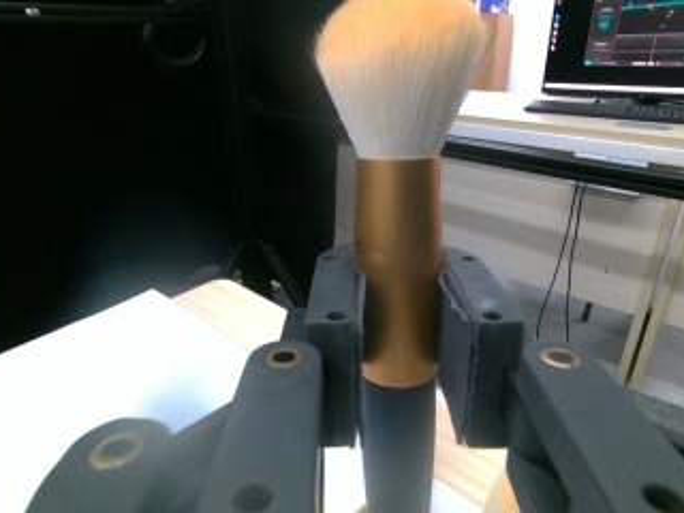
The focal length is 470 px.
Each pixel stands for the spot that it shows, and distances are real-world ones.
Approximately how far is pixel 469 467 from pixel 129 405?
299 mm

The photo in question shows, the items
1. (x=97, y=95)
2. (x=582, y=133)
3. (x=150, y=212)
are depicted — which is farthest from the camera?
(x=150, y=212)

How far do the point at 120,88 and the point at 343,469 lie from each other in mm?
1275

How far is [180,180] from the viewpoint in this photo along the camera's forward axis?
1.491m

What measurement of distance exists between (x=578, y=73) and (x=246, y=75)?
40.92 inches

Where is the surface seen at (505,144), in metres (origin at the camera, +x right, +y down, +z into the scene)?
(0.358, -0.245, 1.002)

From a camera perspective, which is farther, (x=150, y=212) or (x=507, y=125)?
(x=150, y=212)

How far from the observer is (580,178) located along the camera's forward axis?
86.9cm

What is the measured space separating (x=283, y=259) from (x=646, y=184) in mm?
1132

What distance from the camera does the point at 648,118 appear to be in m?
1.216

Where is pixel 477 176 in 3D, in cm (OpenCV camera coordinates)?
(41.8, -24.7, 141.6)

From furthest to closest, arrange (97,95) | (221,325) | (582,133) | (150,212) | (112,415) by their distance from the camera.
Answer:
(150,212) > (97,95) > (582,133) > (221,325) > (112,415)

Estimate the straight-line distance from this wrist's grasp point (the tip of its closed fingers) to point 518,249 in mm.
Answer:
1415

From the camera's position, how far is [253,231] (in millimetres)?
1624

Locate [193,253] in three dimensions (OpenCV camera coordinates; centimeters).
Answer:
(-50.6, -1.1, 160.4)

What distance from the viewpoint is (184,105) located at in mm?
1443

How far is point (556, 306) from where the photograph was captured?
62.48 inches

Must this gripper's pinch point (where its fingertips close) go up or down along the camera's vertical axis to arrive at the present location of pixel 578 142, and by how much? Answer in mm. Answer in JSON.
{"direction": "up", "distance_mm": 254}

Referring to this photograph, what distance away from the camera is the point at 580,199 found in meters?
1.229

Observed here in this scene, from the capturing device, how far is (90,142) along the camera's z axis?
4.119 ft

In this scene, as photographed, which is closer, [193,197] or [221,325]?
[221,325]

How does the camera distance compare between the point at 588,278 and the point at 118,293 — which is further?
the point at 118,293

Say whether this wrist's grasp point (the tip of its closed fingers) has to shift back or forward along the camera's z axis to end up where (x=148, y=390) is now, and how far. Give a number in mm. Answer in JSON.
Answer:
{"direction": "forward", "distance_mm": 326}

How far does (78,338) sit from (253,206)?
3.596 feet

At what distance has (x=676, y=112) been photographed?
124.2 cm

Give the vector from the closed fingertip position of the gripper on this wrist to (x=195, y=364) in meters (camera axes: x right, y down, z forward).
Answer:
(-0.159, 0.102, 0.358)

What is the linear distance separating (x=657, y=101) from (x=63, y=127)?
166.6cm
